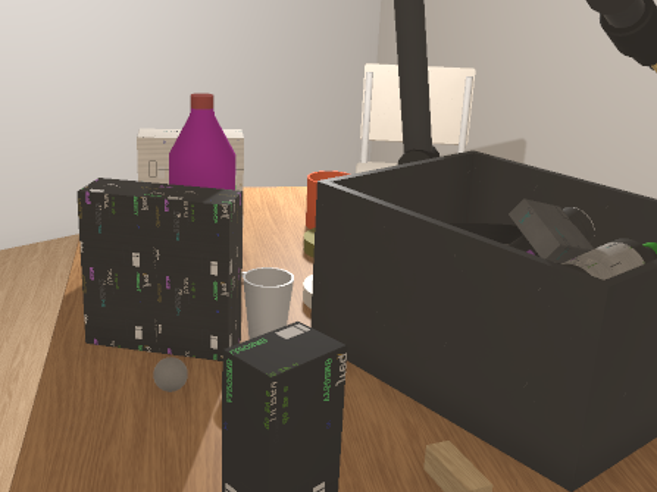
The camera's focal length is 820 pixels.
Camera-wise, the box located at 550,231 or point 578,366, which is closer? Point 578,366
Camera-wise, the ball located at 171,375 or the block located at 457,475, which is closer? The block
Camera-wise, point 315,351 or point 227,294, which is closer? Point 315,351
